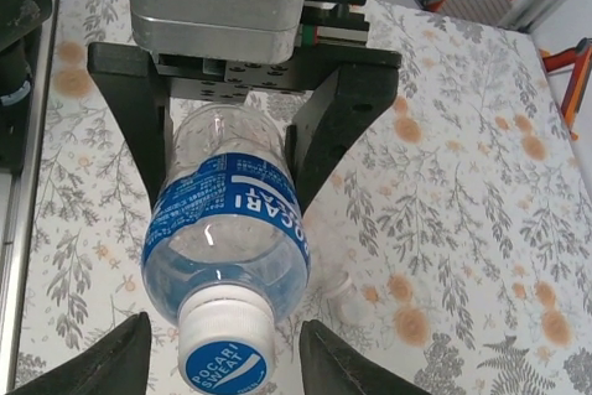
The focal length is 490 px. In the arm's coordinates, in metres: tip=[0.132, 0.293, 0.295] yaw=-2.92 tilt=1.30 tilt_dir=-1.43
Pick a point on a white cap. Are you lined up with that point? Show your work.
White cap: at (226, 321)
Spot straight below the gripper: (224, 329)
Offset right in the picture ≈ -0.001 m
Offset up in the picture ≈ 0.000 m
Picture right, in the arm's axes = (cos(yaw), sin(yaw)) = (cos(-2.92), sin(-2.92)) = (-0.976, -0.220)
Picture up, in the arm's axes = (-sin(yaw), cos(yaw)) = (0.220, -0.976)
Move = offset right × picture right + offset up × picture up = -0.001 × (-0.976, -0.220) + 0.000 × (0.220, -0.976) = (0.001, 0.000) m
New position = tip + move = (0.132, 0.293) + (0.001, 0.000) = (0.133, 0.293) m
Distance to move = √(0.001² + 0.000²) = 0.001 m
Lined up (within 0.02 m)? 0.001 < 0.02, so yes
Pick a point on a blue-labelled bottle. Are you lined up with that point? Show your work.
Blue-labelled bottle: at (226, 259)
Spot straight below the gripper: (224, 329)
Offset right in the picture ≈ 0.002 m
Offset up in the picture ≈ 0.025 m
Picture right, in the arm's axes = (cos(yaw), sin(yaw)) = (cos(-2.92), sin(-2.92)) = (-0.976, -0.220)
Picture up, in the arm's axes = (-sin(yaw), cos(yaw)) = (0.220, -0.976)
Move = offset right × picture right + offset up × picture up = 0.002 × (-0.976, -0.220) + 0.025 × (0.220, -0.976) = (0.004, -0.025) m
New position = tip + move = (0.132, 0.293) + (0.004, -0.025) = (0.136, 0.268) m
Distance to move = √(0.004² + (-0.025)²) = 0.025 m
Lined up (within 0.02 m)? 0.025 ≥ 0.02, so no
